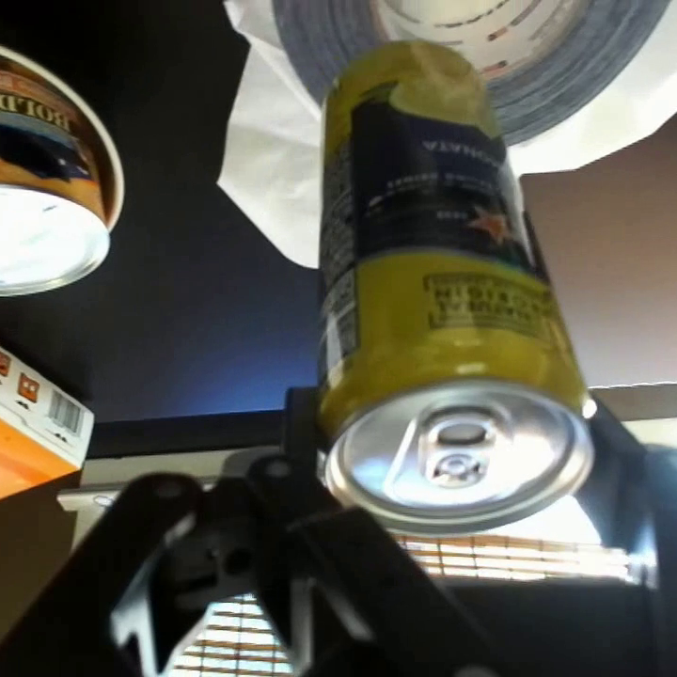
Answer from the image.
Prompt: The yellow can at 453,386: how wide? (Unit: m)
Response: Roughly 0.049 m.

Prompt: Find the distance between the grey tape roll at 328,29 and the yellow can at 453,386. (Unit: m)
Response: 0.193 m or so.

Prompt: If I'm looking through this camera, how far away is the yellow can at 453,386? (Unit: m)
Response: Roughly 0.128 m from the viewpoint.

